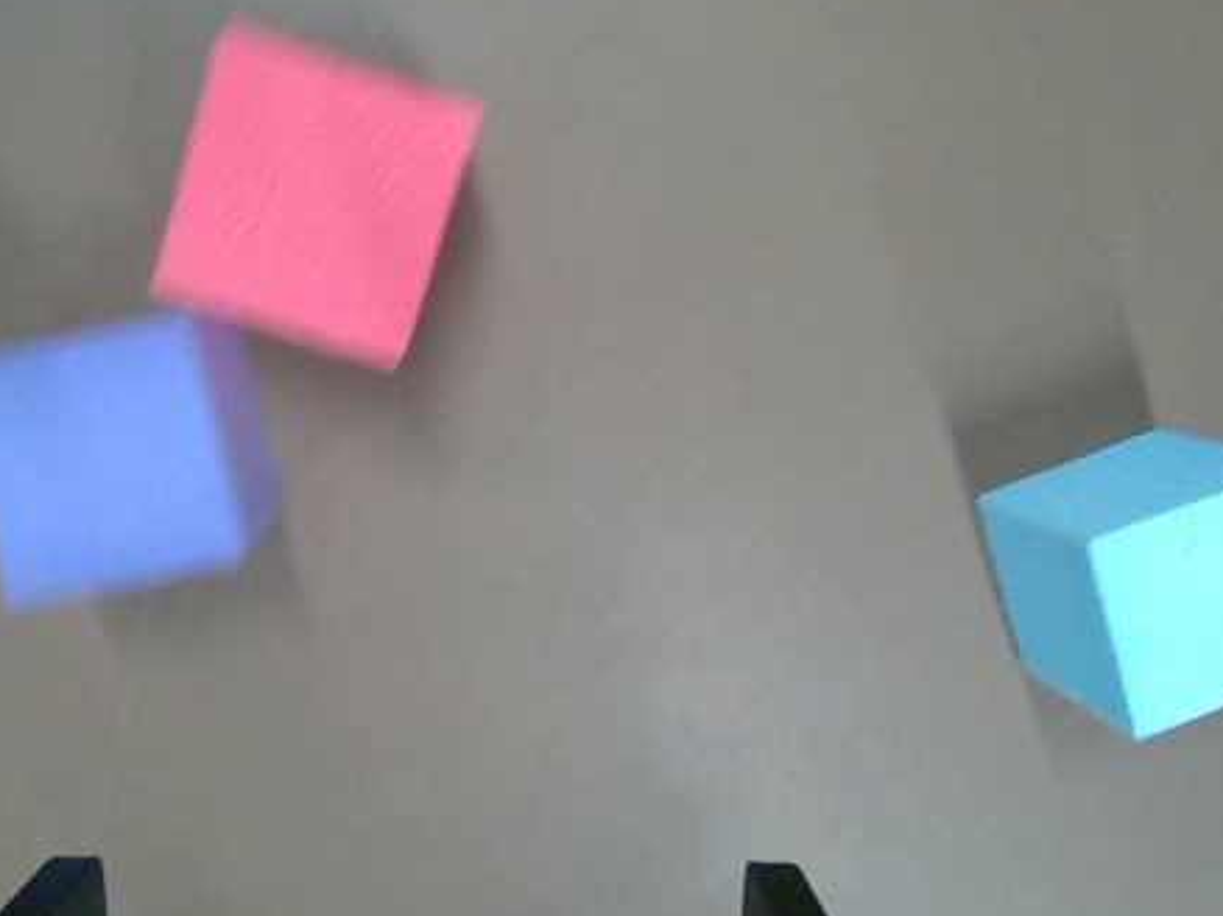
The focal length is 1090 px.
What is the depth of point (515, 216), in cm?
31.1
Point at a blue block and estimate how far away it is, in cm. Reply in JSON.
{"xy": [1168, 582], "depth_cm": 28.2}
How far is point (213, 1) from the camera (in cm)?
29.5
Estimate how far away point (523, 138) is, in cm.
30.7
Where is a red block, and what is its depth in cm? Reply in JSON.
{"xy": [319, 191], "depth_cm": 24.8}
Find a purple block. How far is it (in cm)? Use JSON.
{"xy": [104, 453], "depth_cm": 26.0}
